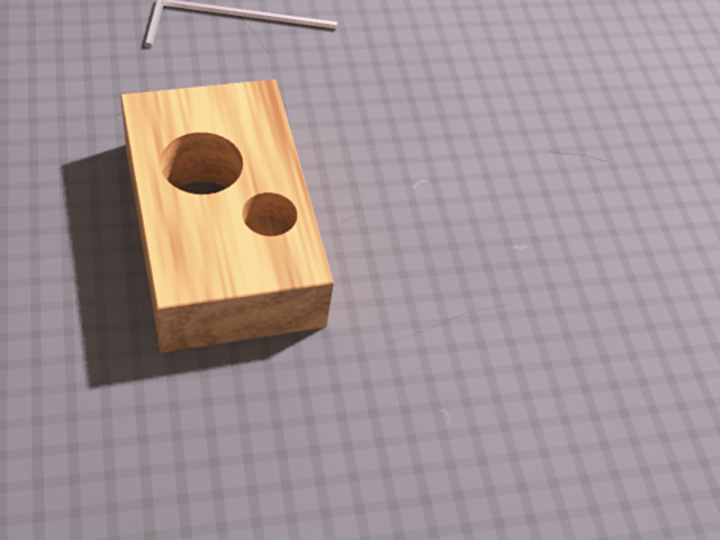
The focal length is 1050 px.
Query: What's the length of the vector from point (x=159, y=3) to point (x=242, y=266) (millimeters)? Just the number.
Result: 161
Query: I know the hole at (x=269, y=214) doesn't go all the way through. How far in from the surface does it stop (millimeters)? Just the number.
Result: 14
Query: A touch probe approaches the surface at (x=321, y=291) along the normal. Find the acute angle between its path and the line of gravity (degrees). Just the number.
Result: 90
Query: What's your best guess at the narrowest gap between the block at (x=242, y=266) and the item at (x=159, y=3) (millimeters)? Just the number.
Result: 51
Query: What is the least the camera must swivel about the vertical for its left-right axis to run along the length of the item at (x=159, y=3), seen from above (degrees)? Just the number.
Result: 4
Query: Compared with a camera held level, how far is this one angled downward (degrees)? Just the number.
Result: 54
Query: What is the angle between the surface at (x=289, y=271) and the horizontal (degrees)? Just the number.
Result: 0
